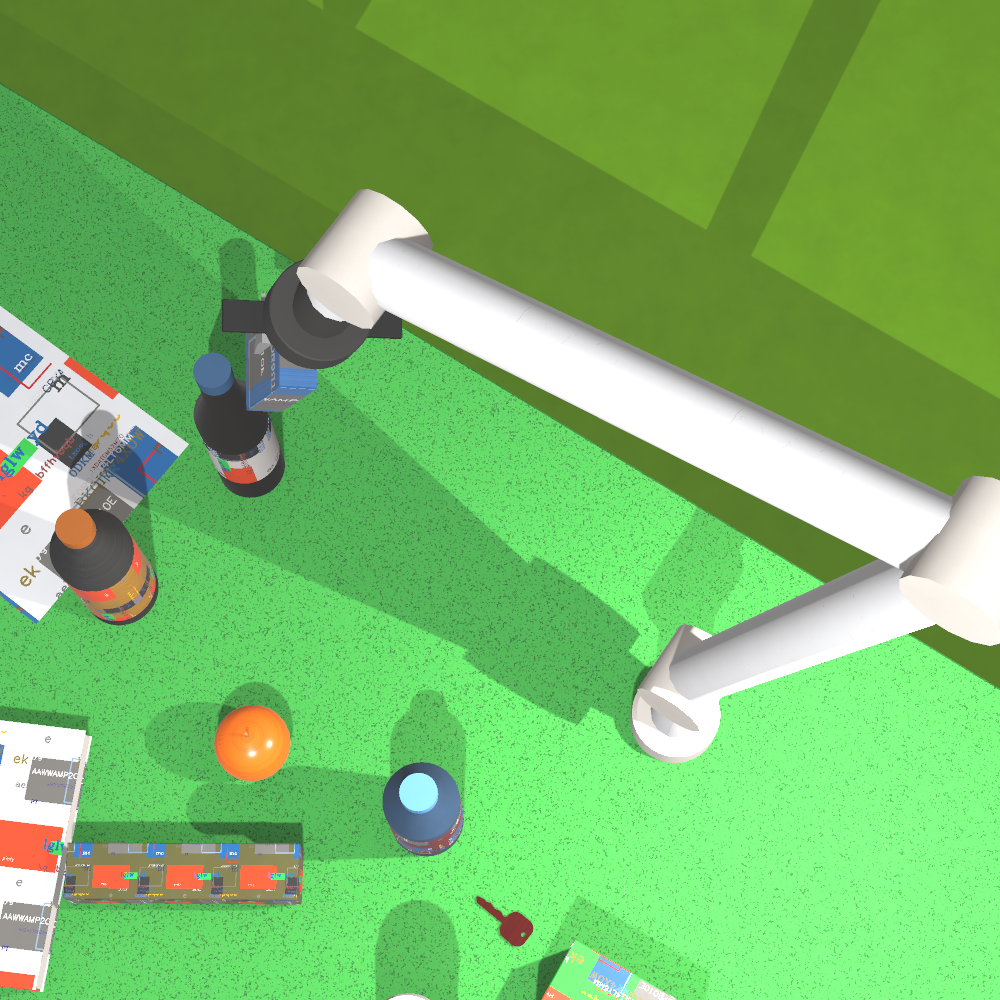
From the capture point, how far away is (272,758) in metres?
1.585

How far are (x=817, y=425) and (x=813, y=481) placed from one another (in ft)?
5.895

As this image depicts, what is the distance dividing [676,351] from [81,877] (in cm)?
144.6

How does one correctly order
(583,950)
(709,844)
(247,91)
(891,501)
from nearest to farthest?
(891,501) → (583,950) → (709,844) → (247,91)

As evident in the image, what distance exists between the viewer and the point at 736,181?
285.4 centimetres

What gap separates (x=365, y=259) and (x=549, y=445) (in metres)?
0.621

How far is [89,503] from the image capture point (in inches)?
67.20

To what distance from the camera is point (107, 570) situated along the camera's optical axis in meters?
1.543

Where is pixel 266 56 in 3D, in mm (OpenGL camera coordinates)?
(-361, 685, -2931)

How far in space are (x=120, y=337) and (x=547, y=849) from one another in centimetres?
61.3

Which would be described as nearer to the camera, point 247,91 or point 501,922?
point 501,922

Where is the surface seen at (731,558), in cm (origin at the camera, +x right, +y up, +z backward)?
(20.5, -5.2, -168.4)

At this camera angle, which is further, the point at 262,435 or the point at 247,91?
the point at 247,91

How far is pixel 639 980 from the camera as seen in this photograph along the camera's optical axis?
1.500 metres

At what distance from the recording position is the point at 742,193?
2.848 meters

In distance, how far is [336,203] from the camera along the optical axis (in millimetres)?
2851

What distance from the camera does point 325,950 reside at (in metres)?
1.582
